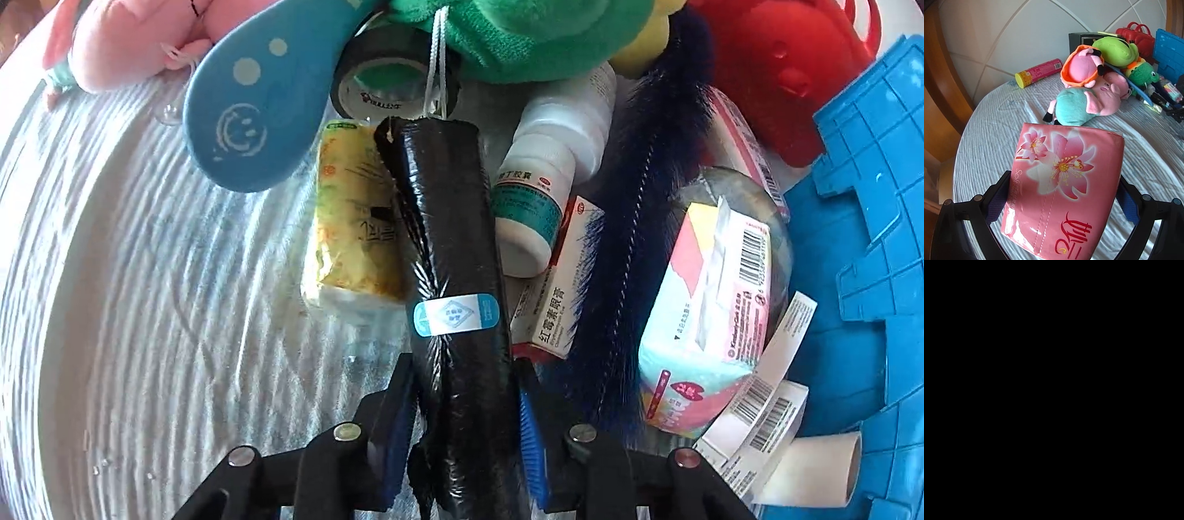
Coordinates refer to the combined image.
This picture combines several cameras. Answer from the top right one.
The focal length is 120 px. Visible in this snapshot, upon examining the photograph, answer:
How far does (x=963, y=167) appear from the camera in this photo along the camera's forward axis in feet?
0.902

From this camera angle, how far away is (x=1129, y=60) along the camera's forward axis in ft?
0.930

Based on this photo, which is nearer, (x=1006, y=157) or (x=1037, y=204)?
(x=1037, y=204)

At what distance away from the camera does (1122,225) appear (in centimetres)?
15.0

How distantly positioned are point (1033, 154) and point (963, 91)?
567 millimetres

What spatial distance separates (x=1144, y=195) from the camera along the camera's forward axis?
0.200 ft

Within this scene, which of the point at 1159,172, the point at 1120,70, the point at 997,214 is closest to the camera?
the point at 997,214

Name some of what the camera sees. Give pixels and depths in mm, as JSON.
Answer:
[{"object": "desk", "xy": [989, 140], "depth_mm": 326}, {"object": "pink tissue pack", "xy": [1063, 186], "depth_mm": 77}]

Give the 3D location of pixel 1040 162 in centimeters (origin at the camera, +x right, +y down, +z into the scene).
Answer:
(-1.0, 2.4, 8.9)

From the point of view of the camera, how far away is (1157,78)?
0.269m

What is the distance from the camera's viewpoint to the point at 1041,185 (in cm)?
8.1

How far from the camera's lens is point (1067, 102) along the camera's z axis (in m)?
0.273

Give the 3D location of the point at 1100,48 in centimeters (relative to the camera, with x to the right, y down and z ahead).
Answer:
(13.6, -25.6, 30.3)

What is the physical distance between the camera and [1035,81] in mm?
483

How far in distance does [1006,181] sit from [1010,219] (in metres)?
0.034

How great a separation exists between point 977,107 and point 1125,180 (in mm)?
555

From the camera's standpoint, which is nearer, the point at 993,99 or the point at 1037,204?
the point at 1037,204

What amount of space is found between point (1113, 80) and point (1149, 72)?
0.139 metres
